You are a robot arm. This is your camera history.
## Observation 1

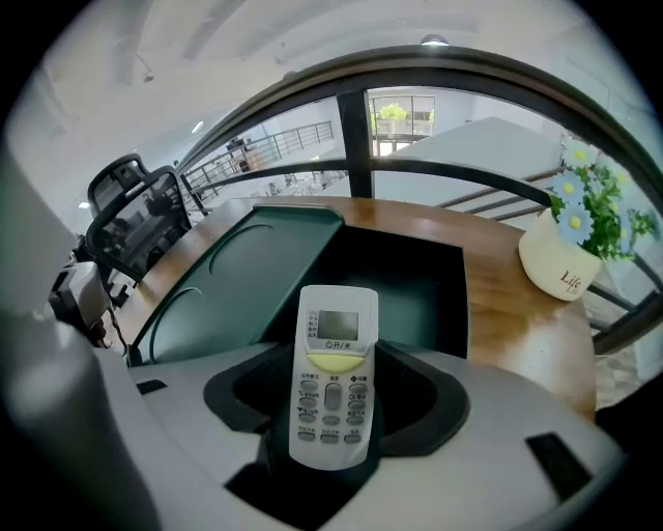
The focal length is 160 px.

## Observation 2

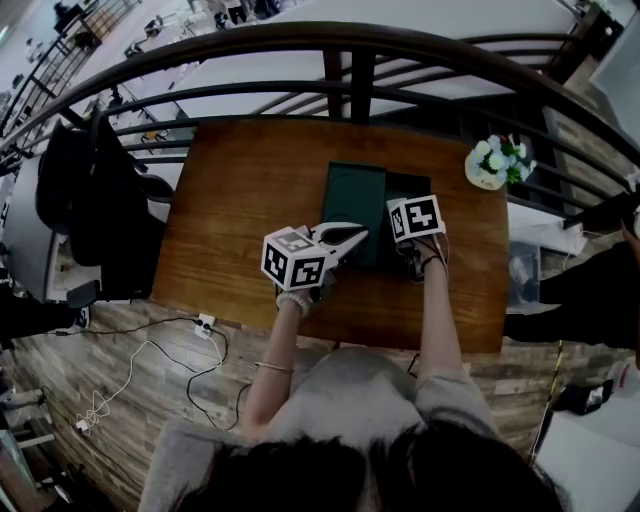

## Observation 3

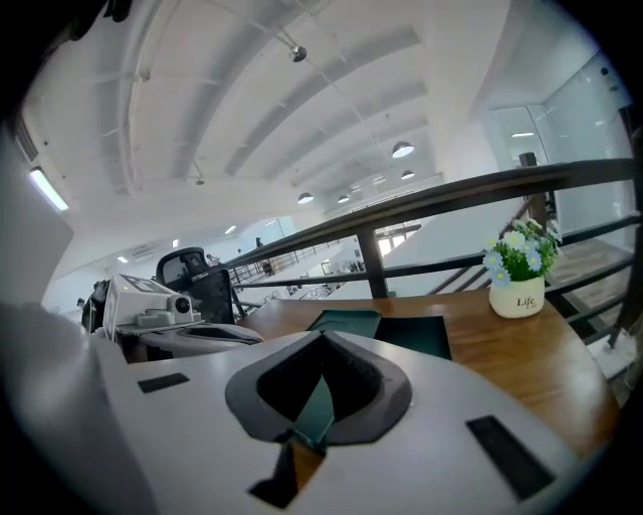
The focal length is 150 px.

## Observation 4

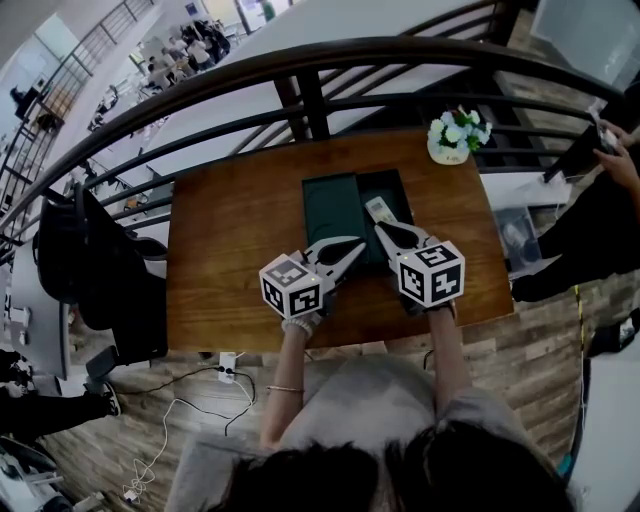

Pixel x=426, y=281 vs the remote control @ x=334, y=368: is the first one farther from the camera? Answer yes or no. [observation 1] Yes
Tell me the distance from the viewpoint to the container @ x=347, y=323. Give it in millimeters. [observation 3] Relative to the camera, the container @ x=347, y=323 sits at a depth of 289 mm.
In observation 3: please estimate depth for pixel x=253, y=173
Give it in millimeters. The range from the camera to pixel x=253, y=173 is 4052 mm.
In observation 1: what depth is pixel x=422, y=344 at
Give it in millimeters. The estimated depth of pixel x=422, y=344 from the camera is 122 mm.
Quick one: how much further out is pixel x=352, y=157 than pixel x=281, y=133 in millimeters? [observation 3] Behind pixel x=281, y=133, at a greater camera distance, sits pixel x=352, y=157, by 1367 mm.
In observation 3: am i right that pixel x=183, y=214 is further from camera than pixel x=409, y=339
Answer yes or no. Yes
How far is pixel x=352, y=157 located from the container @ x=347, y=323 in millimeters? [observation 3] The distance separating pixel x=352, y=157 and the container @ x=347, y=323 is roughly 5163 mm.
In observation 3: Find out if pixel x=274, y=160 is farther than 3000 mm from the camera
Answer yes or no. Yes
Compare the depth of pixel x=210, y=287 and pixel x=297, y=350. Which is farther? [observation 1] Checking pixel x=210, y=287 against pixel x=297, y=350, the farther from the camera turns out to be pixel x=210, y=287.
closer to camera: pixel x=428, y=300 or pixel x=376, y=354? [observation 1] Comparing how far pixel x=428, y=300 and pixel x=376, y=354 are from the camera, the nearer is pixel x=376, y=354.
